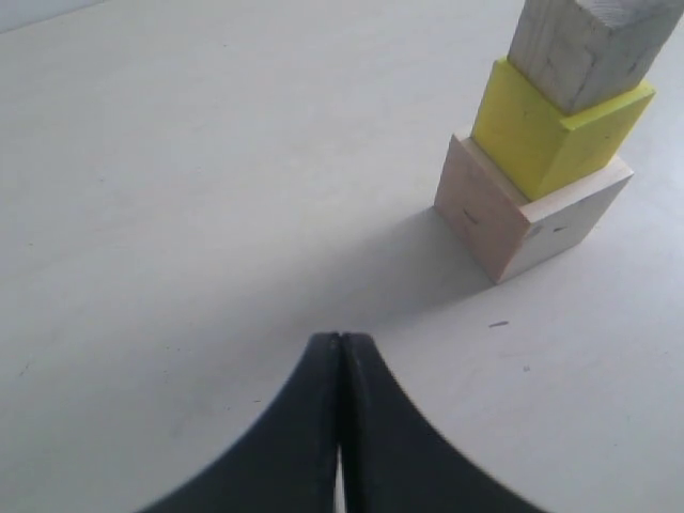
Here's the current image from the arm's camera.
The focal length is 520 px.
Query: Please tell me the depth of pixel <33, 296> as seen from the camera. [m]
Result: 0.364 metres.
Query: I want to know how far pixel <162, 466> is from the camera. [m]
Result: 0.307 metres.
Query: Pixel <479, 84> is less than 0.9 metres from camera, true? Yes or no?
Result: Yes.
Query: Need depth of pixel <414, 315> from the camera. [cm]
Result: 35.8 centimetres.
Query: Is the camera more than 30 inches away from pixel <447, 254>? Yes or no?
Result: No.
